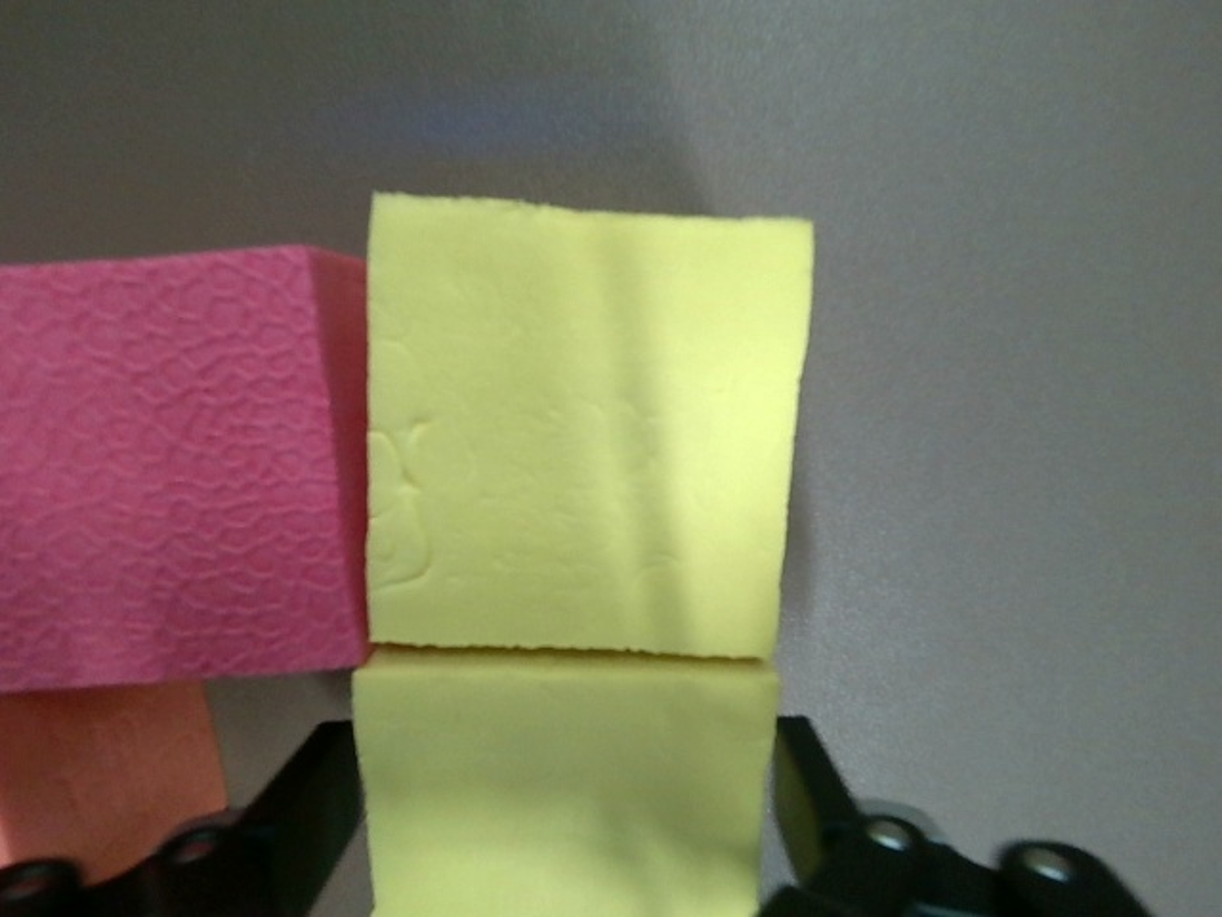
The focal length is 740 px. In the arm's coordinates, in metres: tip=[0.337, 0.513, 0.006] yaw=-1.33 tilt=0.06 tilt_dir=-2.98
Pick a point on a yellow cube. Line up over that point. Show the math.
Yellow cube: at (566, 801)
Spot straight below the gripper: (567, 730)
Error right in the image ≈ 0.003 m
Error up in the image ≈ 0.016 m, after correcting for the viewing angle (in raw pixels, the point is below the landing spot)
Image right, in the arm's axes = (cos(yaw), sin(yaw)) = (cos(-1.33), sin(-1.33)) = (0.238, -0.971)
Image up, in the arm's axes = (-sin(yaw), cos(yaw)) = (0.971, 0.238)
Move = error right * image right + error up * image up = 0.003 * (0.238, -0.971) + 0.016 * (0.971, 0.238) = (0.016, 0.001) m
New position = tip + move = (0.337, 0.513) + (0.016, 0.001) = (0.353, 0.514) m
Distance to move = sqrt(0.016^2 + 0.001^2) = 0.016 m
Lined up before moving (within 0.02 m)? 0.016 < 0.02, so yes
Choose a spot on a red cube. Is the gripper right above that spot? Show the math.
Red cube: at (172, 459)
Spot straight below the gripper: (567, 730)
Error right in the image ≈ -0.053 m
Error up in the image ≈ 0.071 m
Image right, in the arm's axes = (cos(yaw), sin(yaw)) = (cos(-1.33), sin(-1.33)) = (0.238, -0.971)
Image up, in the arm's axes = (-sin(yaw), cos(yaw)) = (0.971, 0.238)
Move = error right * image right + error up * image up = -0.053 * (0.238, -0.971) + 0.071 * (0.971, 0.238) = (0.056, 0.068) m
New position = tip + move = (0.337, 0.513) + (0.056, 0.068) = (0.393, 0.581) m
Distance to move = sqrt(0.056^2 + 0.068^2) = 0.088 m
Lined up (within 0.02 m)? 0.088 >= 0.02, so no
